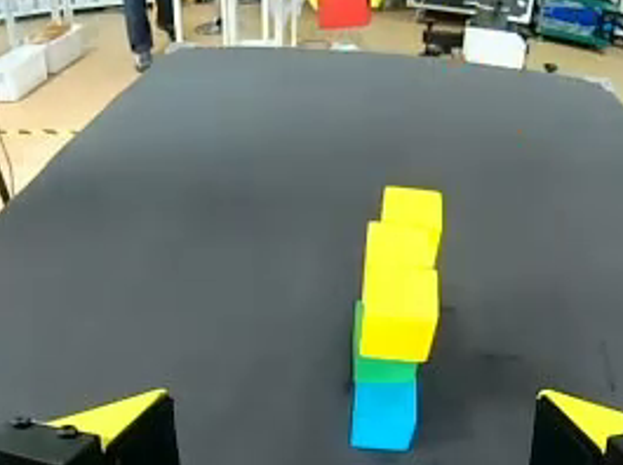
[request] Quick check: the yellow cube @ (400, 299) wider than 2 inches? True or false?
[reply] false
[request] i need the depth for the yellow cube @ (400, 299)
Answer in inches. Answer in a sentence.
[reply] The distance between the lens and the yellow cube @ (400, 299) is 8 inches.
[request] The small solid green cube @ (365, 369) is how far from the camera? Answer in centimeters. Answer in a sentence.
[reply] The estimated depth of the small solid green cube @ (365, 369) from the camera is 23 centimeters.
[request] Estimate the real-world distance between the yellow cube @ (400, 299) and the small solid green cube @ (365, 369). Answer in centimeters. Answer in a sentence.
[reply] The actual distance between the yellow cube @ (400, 299) and the small solid green cube @ (365, 369) is close to 5 centimeters.
